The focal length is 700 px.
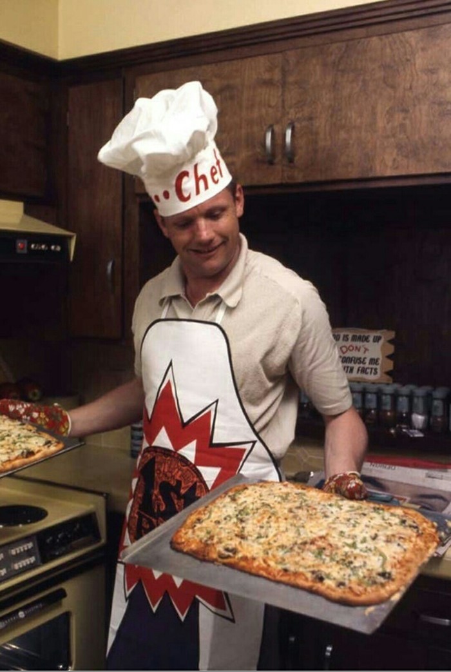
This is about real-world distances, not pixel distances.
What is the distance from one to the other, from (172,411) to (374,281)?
3.19 feet

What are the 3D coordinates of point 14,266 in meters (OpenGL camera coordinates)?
(-0.70, 0.23, -2.32)

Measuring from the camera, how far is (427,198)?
6.57ft

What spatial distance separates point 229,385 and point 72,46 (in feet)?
5.20

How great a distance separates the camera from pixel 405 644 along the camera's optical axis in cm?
170

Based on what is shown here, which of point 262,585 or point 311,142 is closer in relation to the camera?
point 262,585

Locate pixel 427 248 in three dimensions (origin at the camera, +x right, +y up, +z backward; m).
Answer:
(0.62, 0.27, -2.16)

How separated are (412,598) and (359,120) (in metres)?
1.18

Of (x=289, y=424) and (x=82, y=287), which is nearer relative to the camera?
(x=289, y=424)

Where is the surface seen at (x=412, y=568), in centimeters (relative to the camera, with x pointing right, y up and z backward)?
(29, -36, -109)

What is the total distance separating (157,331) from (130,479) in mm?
725

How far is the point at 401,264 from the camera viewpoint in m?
2.20

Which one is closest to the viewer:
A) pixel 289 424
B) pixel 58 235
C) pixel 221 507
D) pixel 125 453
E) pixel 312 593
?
pixel 312 593

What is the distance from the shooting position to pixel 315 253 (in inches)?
92.1

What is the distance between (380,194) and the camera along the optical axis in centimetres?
192

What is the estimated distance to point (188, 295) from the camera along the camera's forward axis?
1647mm

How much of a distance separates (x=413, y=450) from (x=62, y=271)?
1.27m

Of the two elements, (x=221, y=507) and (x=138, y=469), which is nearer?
(x=221, y=507)

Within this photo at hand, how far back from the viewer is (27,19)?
2.37 meters

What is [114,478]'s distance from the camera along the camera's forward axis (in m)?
2.20

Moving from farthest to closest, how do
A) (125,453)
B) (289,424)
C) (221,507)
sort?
(125,453) > (289,424) > (221,507)

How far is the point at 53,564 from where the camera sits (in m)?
1.81

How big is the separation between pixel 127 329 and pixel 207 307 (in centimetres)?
72
